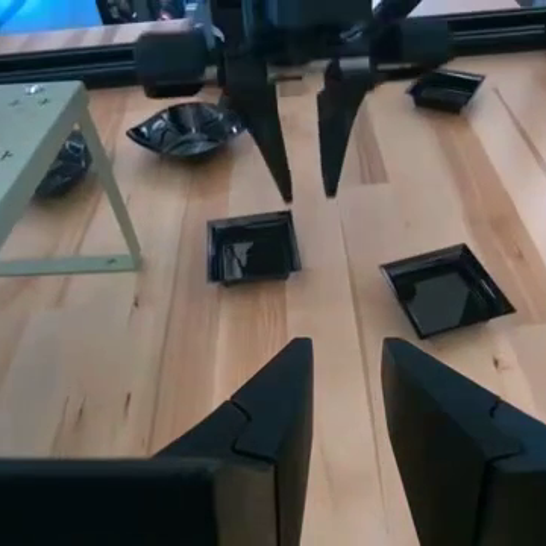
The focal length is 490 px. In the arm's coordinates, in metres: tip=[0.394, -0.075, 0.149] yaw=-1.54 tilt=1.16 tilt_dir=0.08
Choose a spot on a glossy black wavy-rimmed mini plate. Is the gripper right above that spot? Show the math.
Glossy black wavy-rimmed mini plate: pixel (188, 129)
Spot straight below the gripper: below the picture
Gap right in the picture ≈ -0.128 m
Gap up in the picture ≈ 0.348 m
Picture right, in the arm's axes = (cos(yaw), sin(yaw)) = (cos(-1.54), sin(-1.54)) = (0.031, -1.000)
Picture up, in the arm's axes = (-sin(yaw), cos(yaw)) = (1.000, 0.031)
Move = gap right · picture right + gap up · picture up = -0.128 · (0.031, -1.000) + 0.348 · (1.000, 0.031) = (0.344, 0.139) m
Goal = tip + move = (0.394, -0.075) + (0.344, 0.139) = (0.738, 0.064) m
Distance to move = √(0.344² + 0.139²) = 0.371 m
Lined up (within 0.02 m)? 0.371 ≥ 0.02, so no
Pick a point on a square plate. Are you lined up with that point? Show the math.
Square plate: pixel (252, 244)
Spot straight below the gripper: below the picture
Gap right in the picture ≈ -0.063 m
Gap up in the picture ≈ 0.204 m
Picture right, in the arm's axes = (cos(yaw), sin(yaw)) = (cos(-1.54), sin(-1.54)) = (0.031, -1.000)
Picture up, in the arm's axes = (-sin(yaw), cos(yaw)) = (1.000, 0.031)
Move = gap right · picture right + gap up · picture up = -0.063 · (0.031, -1.000) + 0.204 · (1.000, 0.031) = (0.202, 0.069) m
Goal = tip + move = (0.394, -0.075) + (0.202, 0.069) = (0.596, -0.006) m
Distance to move = √(0.202² + 0.069²) = 0.213 m
Lined up (within 0.02 m)? 0.213 ≥ 0.02, so no
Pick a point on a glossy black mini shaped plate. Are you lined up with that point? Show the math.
Glossy black mini shaped plate: pixel (451, 298)
Spot straight below the gripper: below the picture
Gap right in the picture ≈ 0.066 m
Gap up in the picture ≈ 0.148 m
Picture right, in the arm's axes = (cos(yaw), sin(yaw)) = (cos(-1.54), sin(-1.54)) = (0.031, -1.000)
Picture up, in the arm's axes = (-sin(yaw), cos(yaw)) = (1.000, 0.031)
Move = gap right · picture right + gap up · picture up = 0.066 · (0.031, -1.000) + 0.148 · (1.000, 0.031) = (0.150, -0.061) m
Goal = tip + move = (0.394, -0.075) + (0.150, -0.061) = (0.544, -0.136) m
Distance to move = √(0.150² + (-0.061)²) = 0.162 m
Lined up (within 0.02 m)? 0.162 ≥ 0.02, so no
